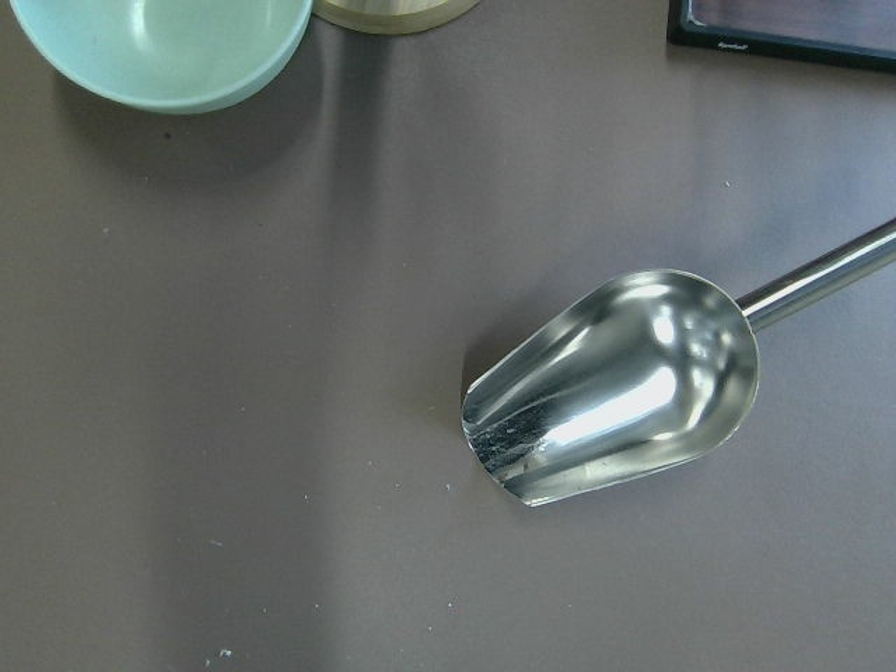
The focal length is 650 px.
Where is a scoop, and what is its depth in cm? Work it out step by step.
Position in the image: (615, 385)
Edges: (661, 270), (719, 444)
Apparent size = √((719 - 661)² + (444 - 270)²) = 183 px
Actual size ≈ 9.8 cm
Depth = focal length × actual size / apparent size = 650 × 9.8 / 183 = 34.8 cm
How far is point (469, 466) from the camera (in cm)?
37.7
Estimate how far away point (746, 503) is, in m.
0.39
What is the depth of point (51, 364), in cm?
36.4
